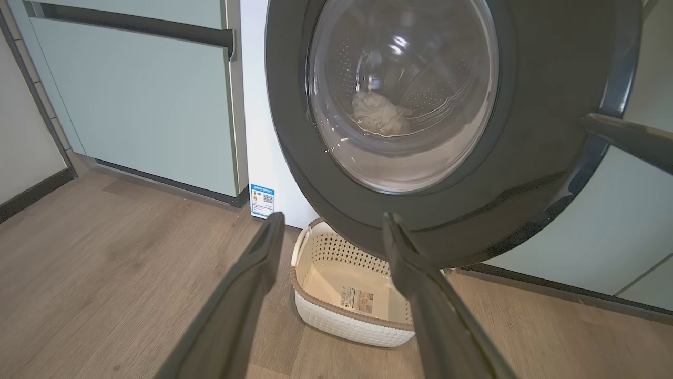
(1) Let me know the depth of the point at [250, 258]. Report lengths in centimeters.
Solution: Approximately 8.1 cm.
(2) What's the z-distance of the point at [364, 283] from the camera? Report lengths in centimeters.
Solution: Roughly 66.6 cm.
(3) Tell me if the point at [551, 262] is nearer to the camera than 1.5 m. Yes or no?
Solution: Yes.
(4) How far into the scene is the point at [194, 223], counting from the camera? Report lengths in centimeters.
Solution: Depth: 74.4 cm.
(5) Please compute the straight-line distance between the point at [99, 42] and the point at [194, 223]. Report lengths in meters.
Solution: 0.489 m
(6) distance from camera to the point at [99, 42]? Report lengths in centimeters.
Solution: I'd estimate 54.0 cm.
